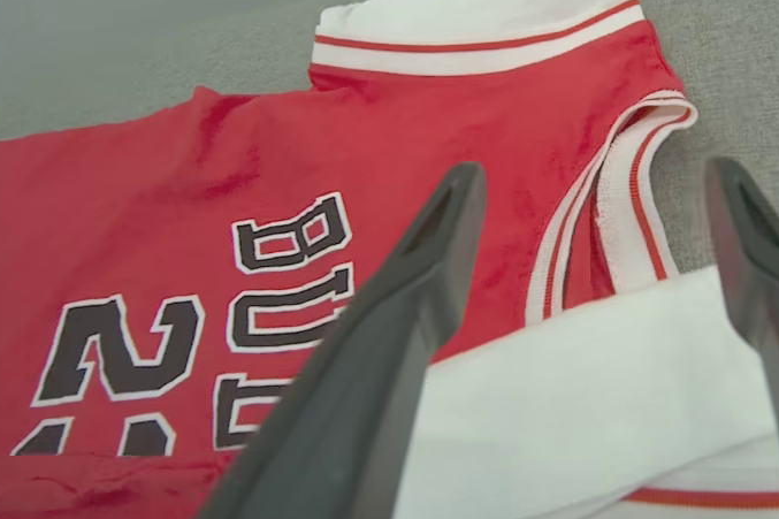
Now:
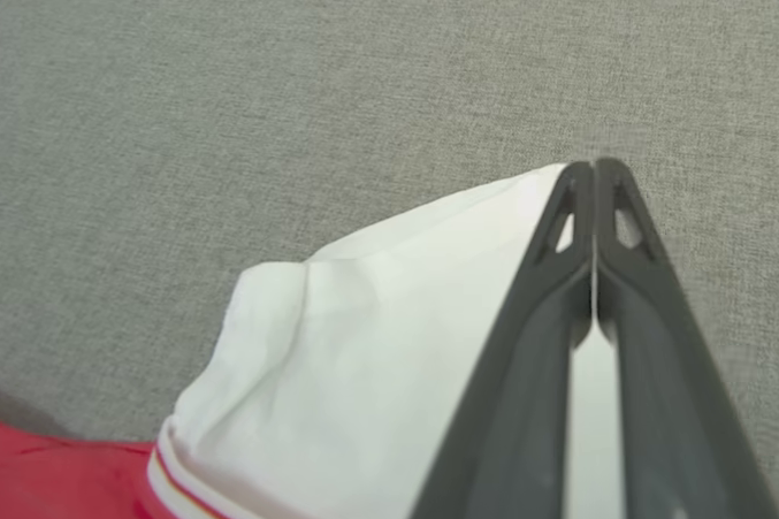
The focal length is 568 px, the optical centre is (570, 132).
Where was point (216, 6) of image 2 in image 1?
[274, 41]
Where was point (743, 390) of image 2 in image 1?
[709, 135]
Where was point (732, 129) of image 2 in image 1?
[664, 4]
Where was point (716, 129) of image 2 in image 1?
[653, 7]
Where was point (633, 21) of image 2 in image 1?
out of view
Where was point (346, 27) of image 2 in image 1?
hidden
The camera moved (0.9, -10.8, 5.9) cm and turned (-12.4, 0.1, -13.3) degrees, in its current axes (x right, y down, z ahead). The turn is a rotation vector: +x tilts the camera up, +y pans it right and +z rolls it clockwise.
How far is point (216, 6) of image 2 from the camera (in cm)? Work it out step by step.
Match in image 1: (274, 41)
Lens distortion: small
Without the rotation = (274, 41) rotated by (12.4, -0.1, 13.3) degrees = (296, -164)
Disparity in y = -164 - 6 = -170 px
Pixels from centre = -164 - 132 = -296 px
Depth = (focal length · move down - pixels from centre · move ahead) / disparity = (568 · (-10.8) - (-296) · 5.9) / (-170) = (-6134.4 - (-1746.4)) / (-170) = -4388 / (-170) = 25.8 cm
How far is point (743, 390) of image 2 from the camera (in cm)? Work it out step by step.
Match in image 1: (709, 135)
Lens distortion: small
Without the rotation = (709, 135) rotated by (12.4, -0.1, 13.3) degrees = (720, 44)
Disparity in y = 44 - 390 = -346 px
Pixels from centre = 44 - 132 = -88 px
Depth = (focal length · move down - pixels from centre · move ahead) / disparity = (568 · (-10.8) - (-88) · 5.9) / (-346) = (-6134.4 - (-519.2)) / (-346) = -5615.2 / (-346) = 16.2 cm
